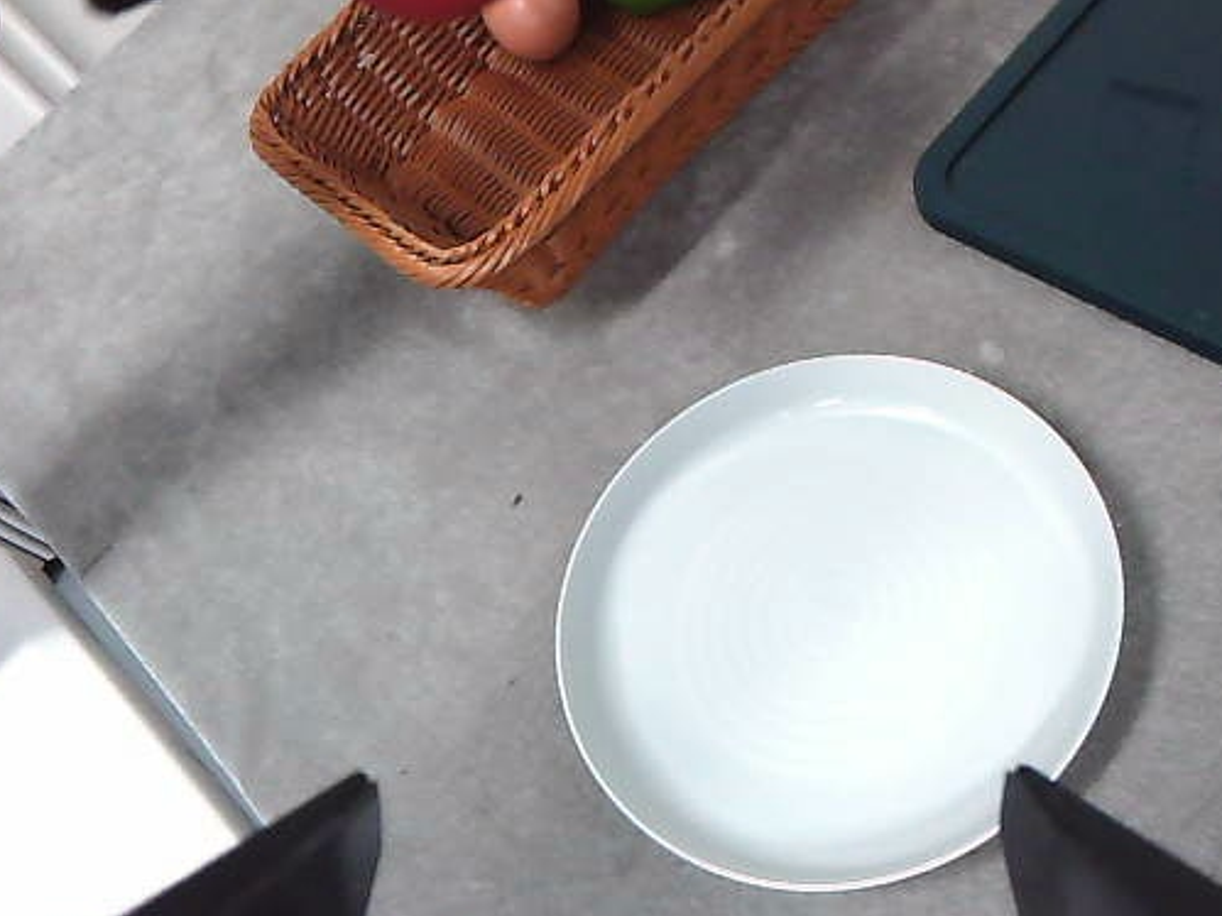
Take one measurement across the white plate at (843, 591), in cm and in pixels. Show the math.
Physical size ≈ 18.4 cm
Opposite edges: (626, 811), (1050, 428)
Apparent size = sqrt((1050 - 626)^2 + (811 - 428)^2) = 571 px
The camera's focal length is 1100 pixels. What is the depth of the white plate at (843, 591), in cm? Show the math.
Depth = focal length * physical size / apparent size = 1100 * 18.4 / 571 = 35.4 cm
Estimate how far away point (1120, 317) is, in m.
0.38
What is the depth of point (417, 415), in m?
0.48
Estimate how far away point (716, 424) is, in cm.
40.7
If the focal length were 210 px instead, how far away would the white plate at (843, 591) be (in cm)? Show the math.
Depth = focal length * physical size / apparent size = 210 * 18.4 / 571 = 6.8 cm
